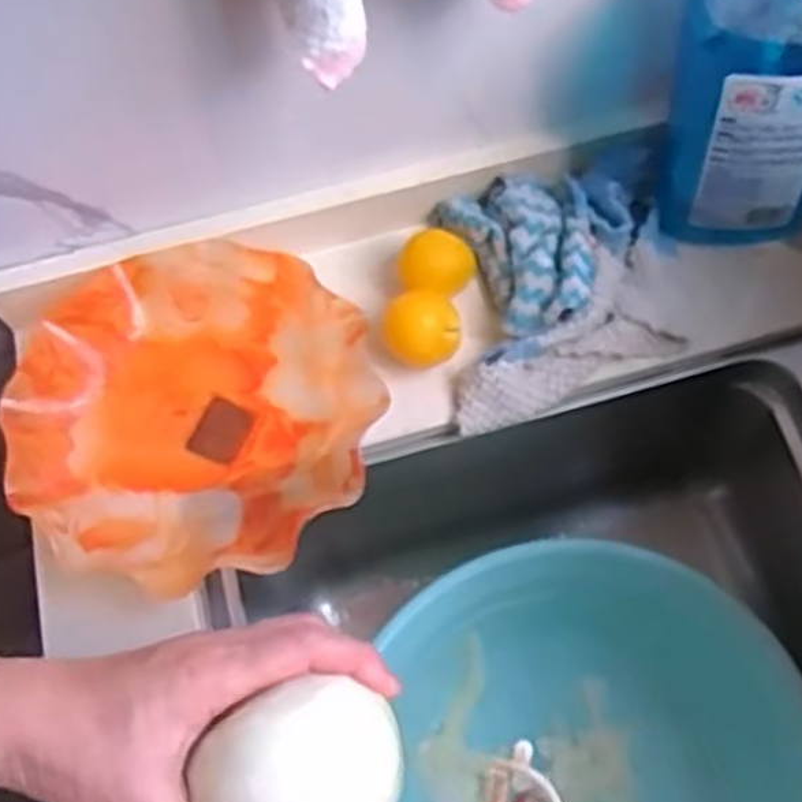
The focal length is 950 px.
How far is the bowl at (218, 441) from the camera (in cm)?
56.7
